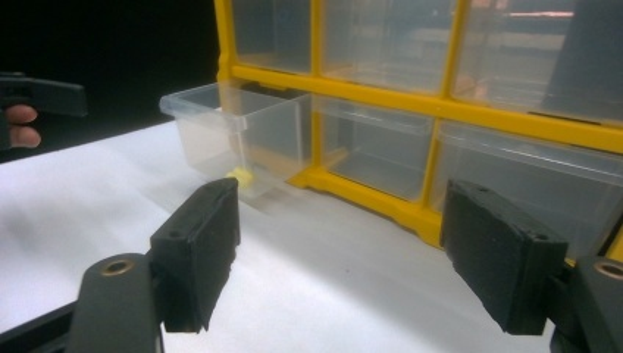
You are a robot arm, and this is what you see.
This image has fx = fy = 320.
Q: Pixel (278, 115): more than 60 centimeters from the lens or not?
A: nope
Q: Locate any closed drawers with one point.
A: (375, 150)
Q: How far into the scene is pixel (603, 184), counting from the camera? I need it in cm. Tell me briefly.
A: Roughly 19.5 centimeters from the viewpoint.
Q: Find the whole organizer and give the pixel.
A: (412, 102)
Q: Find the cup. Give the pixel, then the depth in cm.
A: I don't see any cup in this image.
